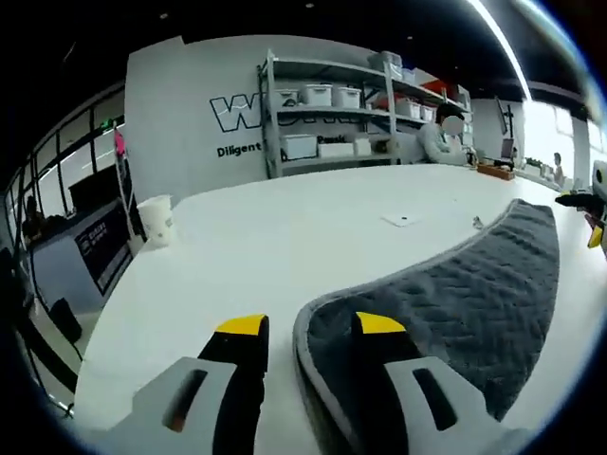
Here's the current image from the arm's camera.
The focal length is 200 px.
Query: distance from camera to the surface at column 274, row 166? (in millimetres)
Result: Roughly 2210 millimetres from the viewpoint.
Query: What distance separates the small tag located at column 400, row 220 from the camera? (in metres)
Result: The small tag located at column 400, row 220 sits about 0.322 metres away.
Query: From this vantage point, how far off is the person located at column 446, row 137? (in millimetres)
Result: Roughly 1323 millimetres from the viewpoint.
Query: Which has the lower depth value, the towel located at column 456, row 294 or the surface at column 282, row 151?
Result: the towel located at column 456, row 294
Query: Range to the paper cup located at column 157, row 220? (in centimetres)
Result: It's 27.7 centimetres away.
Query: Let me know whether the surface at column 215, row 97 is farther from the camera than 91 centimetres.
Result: Yes
